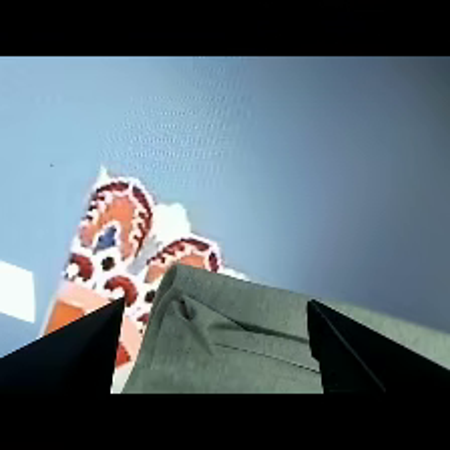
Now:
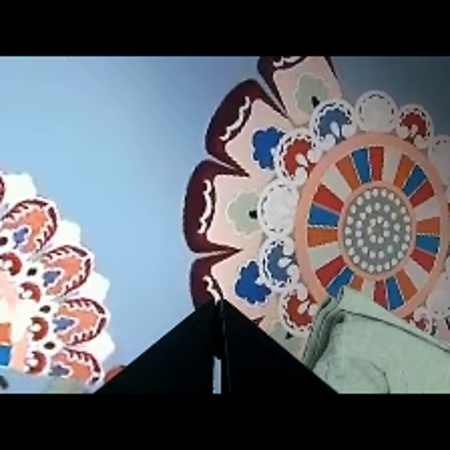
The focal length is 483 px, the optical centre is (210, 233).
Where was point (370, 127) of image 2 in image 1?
out of view
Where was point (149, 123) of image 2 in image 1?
[343, 127]
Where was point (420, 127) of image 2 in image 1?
out of view
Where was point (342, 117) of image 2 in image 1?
out of view
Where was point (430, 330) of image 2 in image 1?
out of view
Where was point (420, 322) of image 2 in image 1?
out of view
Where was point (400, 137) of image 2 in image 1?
out of view
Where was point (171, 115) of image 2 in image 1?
[373, 116]
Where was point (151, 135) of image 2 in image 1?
[345, 144]
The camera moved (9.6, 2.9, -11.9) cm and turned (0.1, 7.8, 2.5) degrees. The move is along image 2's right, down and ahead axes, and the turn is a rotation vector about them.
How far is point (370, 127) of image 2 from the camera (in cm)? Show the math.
In image 1: out of view, so can't triangulate
Depth by eye ~ 53.2 cm
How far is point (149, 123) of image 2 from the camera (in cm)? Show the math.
In image 1: (343, 127)
Lens distortion: small
Corrected for the turn = (343, 127) rotated by (-0.1, -7.8, -2.5) degrees = (270, 127)
Parallax in x = 270 - 149 = 121 px
Pixels from centre = 270 - 210 = 60 px
Depth = (focal length * move right - pixels from centre * move ahead) / parallax = (483 * 9.6 - 60 * (-11.9)) / 121 = (4636.8 - (-714)) / 121 = 5350.8 / 121 = 44.2 cm
